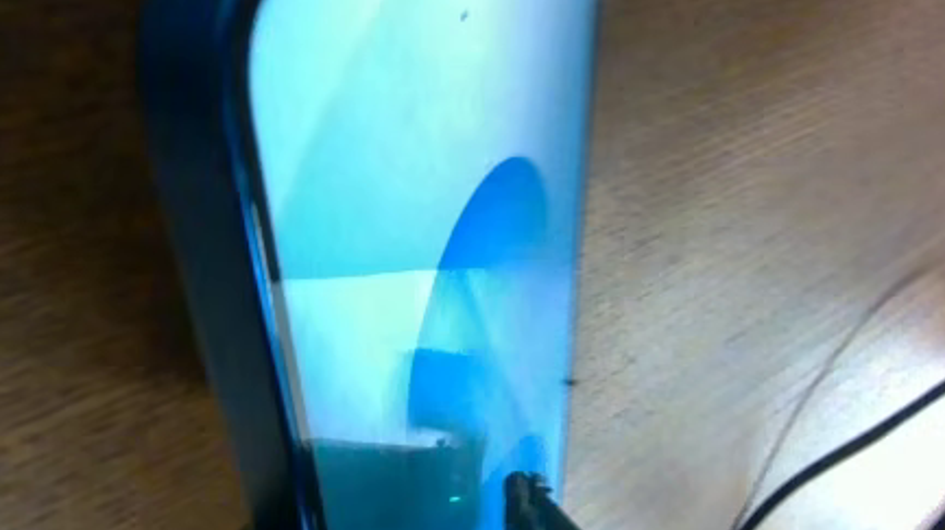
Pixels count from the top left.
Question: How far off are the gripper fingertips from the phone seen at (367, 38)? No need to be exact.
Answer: Approximately 6 cm.

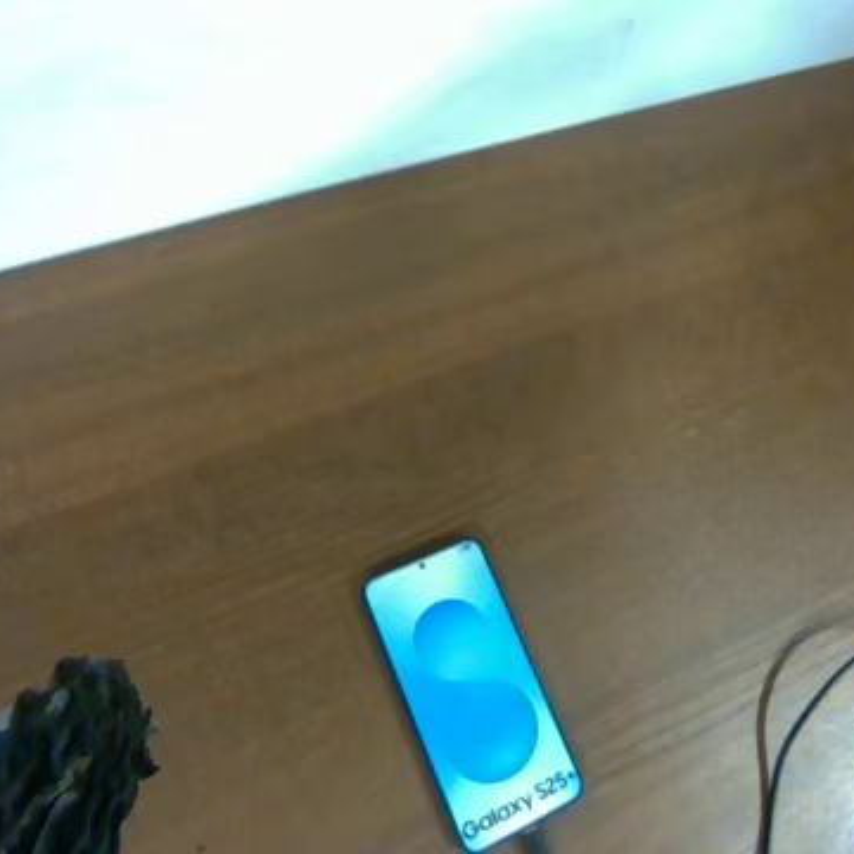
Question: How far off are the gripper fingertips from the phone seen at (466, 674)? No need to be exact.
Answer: Approximately 36 cm.

